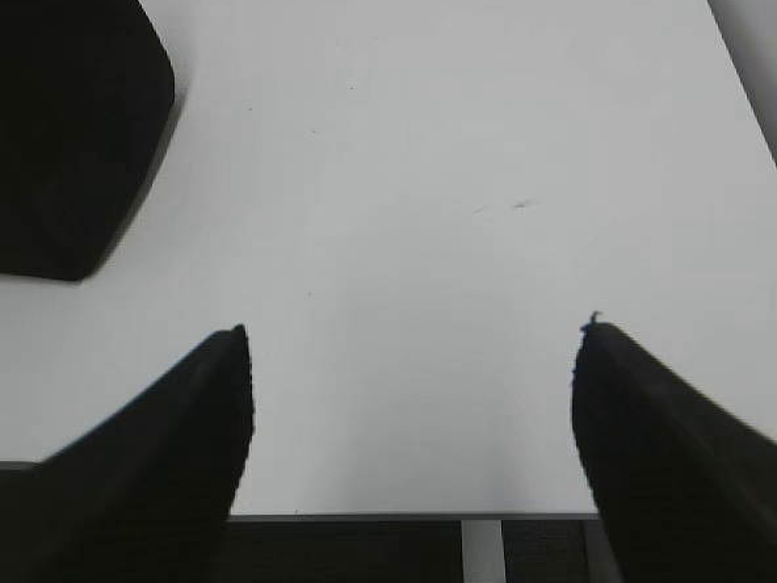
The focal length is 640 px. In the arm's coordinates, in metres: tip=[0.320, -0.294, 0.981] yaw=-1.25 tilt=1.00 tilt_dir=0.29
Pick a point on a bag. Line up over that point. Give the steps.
Bag: pixel (72, 112)
Spot straight below the gripper: (388, 545)
Gap right in the image ~ -0.154 m
Gap up in the image ~ 0.179 m
Image right, in the arm's axes = (cos(yaw), sin(yaw)) = (cos(-1.25), sin(-1.25)) = (0.315, -0.949)
Image up, in the arm's axes = (-sin(yaw), cos(yaw)) = (0.949, 0.315)
Move = gap right * image right + gap up * image up = -0.154 * (0.315, -0.949) + 0.179 * (0.949, 0.315) = (0.121, 0.203) m
Goal = tip + move = (0.320, -0.294) + (0.121, 0.203) = (0.441, -0.091) m
Length of the move = sqrt(0.121**2 + 0.203**2) = 0.236 m
Lined up to begin with (within 0.02 m)? 0.236 >= 0.02, so no
